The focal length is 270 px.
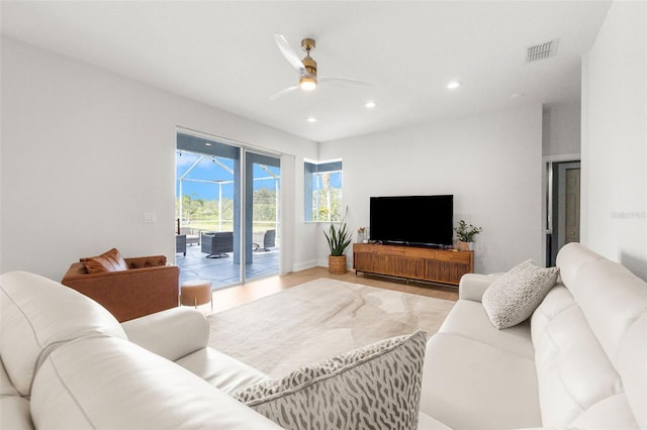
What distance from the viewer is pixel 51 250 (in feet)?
8.65

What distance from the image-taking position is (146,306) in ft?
7.75

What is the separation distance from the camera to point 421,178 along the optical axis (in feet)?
15.6

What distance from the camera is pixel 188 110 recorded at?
12.0ft

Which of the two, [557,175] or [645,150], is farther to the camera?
[557,175]

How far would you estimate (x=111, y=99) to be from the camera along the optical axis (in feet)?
9.86

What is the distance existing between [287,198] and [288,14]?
347 cm

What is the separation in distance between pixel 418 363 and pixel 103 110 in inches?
149

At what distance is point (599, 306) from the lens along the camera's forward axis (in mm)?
866

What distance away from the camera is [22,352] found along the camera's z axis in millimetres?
620

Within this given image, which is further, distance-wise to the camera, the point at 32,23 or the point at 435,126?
the point at 435,126

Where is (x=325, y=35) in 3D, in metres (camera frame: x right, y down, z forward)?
(0.01, -1.53, 2.32)

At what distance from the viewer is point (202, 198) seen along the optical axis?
4438 mm

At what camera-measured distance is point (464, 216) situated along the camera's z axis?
4379 mm

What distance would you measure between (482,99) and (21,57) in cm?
501

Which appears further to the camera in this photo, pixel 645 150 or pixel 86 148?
pixel 86 148

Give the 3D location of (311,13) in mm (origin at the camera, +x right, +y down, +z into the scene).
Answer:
(-88, -1532, 2072)

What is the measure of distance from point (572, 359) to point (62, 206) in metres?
3.88

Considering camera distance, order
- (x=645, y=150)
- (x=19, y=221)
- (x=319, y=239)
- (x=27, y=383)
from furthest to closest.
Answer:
(x=319, y=239) > (x=19, y=221) > (x=645, y=150) > (x=27, y=383)

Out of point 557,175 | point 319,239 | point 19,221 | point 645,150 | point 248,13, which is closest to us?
point 645,150

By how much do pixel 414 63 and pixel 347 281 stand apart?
10.6 feet

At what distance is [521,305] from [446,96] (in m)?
2.93

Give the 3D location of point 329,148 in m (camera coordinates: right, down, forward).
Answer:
(0.12, -1.42, 5.86)
